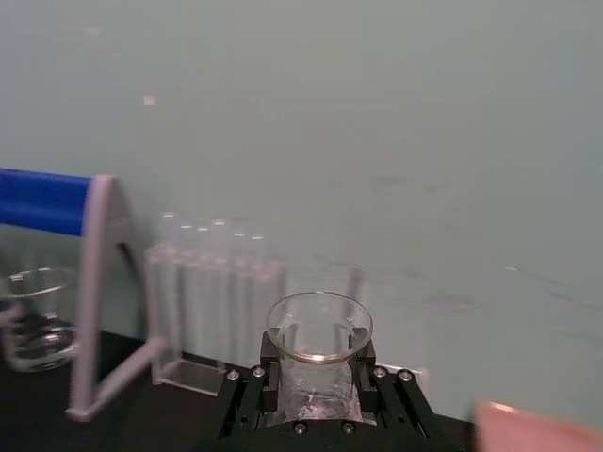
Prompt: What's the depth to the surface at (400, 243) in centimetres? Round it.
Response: 42 centimeters

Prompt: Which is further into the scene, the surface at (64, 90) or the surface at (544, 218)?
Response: the surface at (64, 90)

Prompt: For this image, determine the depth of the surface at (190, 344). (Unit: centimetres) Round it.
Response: 54 centimeters

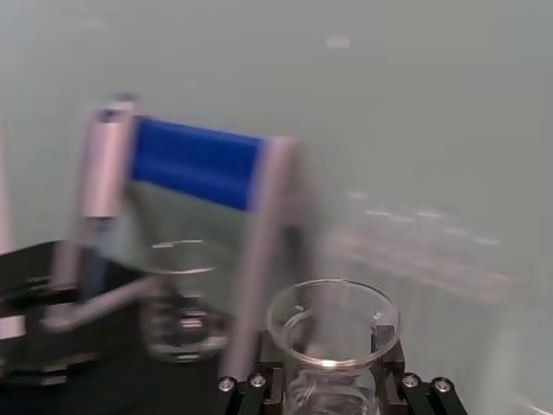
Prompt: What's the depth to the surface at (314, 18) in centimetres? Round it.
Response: 46 centimeters

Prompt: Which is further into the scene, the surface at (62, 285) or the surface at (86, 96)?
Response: the surface at (86, 96)

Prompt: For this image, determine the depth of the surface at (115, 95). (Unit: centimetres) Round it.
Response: 69 centimeters

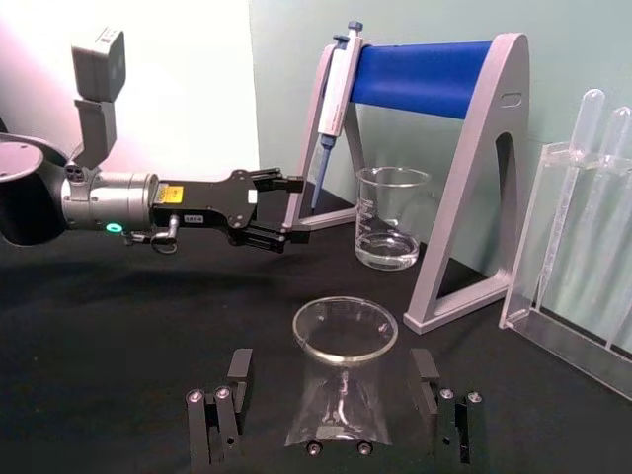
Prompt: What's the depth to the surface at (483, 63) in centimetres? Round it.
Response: 33 centimeters

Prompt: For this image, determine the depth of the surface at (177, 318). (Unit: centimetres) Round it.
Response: 41 centimeters

